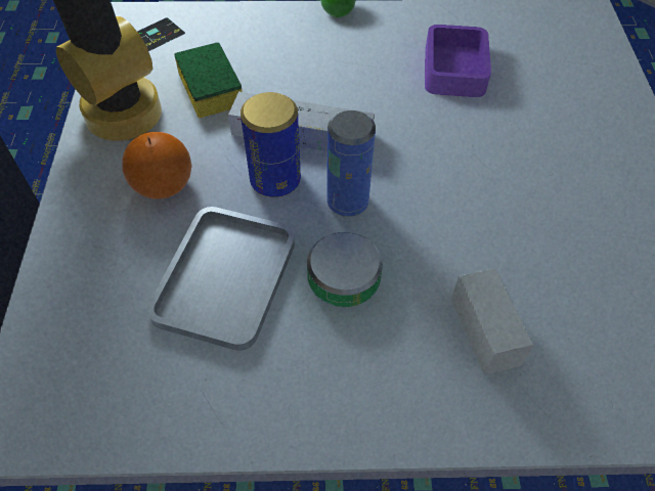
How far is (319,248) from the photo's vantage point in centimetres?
71.6

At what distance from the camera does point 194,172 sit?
827mm

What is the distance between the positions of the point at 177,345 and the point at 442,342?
0.288 metres

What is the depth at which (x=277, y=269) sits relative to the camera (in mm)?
723

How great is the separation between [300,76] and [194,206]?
0.912ft

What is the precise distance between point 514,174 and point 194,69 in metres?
0.462

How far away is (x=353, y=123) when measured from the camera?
692 mm

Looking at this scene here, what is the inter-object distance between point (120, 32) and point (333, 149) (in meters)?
0.316

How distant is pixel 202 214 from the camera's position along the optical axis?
2.520 ft

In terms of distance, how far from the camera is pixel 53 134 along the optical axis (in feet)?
5.816

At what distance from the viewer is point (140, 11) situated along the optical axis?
1026 millimetres

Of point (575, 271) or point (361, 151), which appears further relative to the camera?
point (575, 271)

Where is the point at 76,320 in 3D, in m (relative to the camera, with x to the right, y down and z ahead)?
(-0.279, 0.083, 0.700)

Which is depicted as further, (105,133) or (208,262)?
(105,133)

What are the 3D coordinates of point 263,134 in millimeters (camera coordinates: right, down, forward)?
(-72, -125, 708)

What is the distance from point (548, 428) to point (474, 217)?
0.270 meters

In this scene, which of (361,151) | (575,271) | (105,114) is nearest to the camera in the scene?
(361,151)

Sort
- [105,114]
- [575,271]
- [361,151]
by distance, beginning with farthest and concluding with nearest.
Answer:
1. [105,114]
2. [575,271]
3. [361,151]

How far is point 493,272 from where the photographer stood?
2.232ft

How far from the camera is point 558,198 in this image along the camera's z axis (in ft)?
2.641

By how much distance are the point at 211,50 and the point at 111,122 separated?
185 millimetres

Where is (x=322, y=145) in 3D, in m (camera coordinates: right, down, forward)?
(-0.006, -0.133, 0.842)
